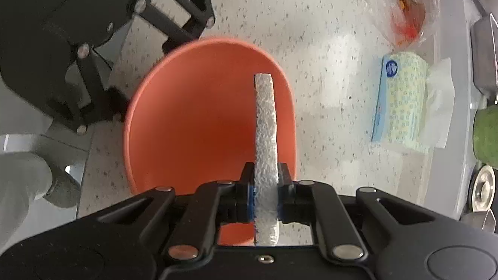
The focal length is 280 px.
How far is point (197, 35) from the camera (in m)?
0.192
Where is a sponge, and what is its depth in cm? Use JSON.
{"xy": [265, 130], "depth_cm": 13.5}
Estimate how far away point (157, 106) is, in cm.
17.8
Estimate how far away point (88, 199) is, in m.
0.200
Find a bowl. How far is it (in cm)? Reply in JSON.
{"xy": [197, 130], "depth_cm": 22.3}
